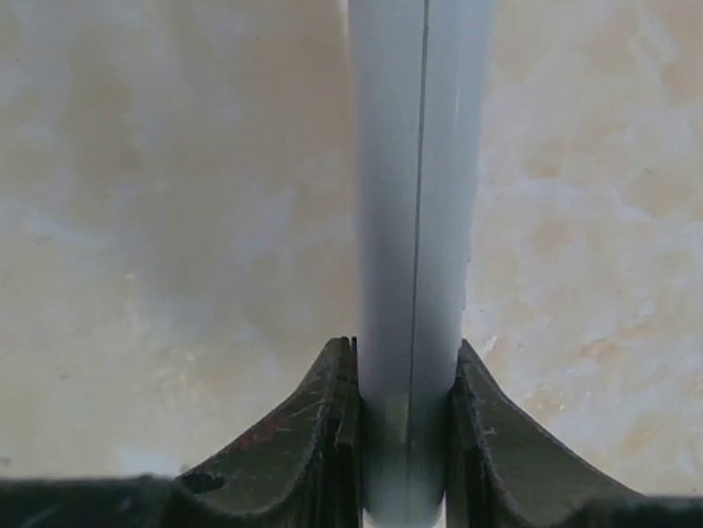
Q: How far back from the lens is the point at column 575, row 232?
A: 7.4 in
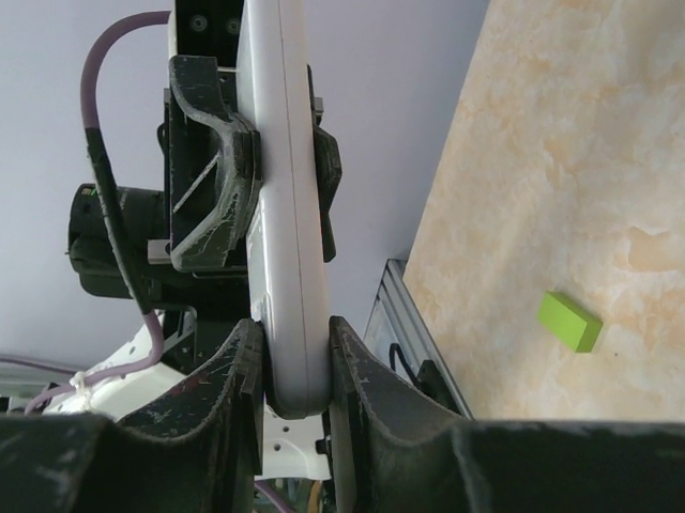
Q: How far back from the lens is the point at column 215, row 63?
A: 8.1 in
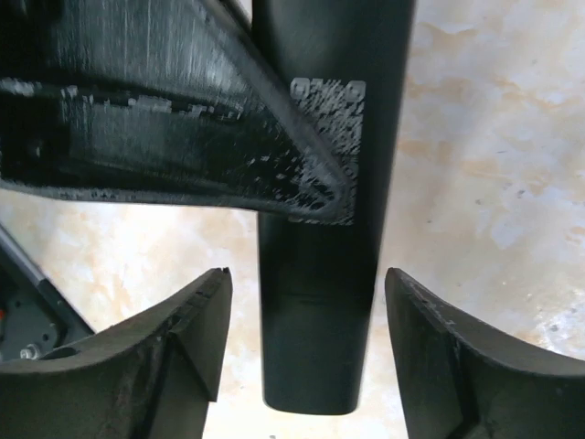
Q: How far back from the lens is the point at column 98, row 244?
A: 12.1 in
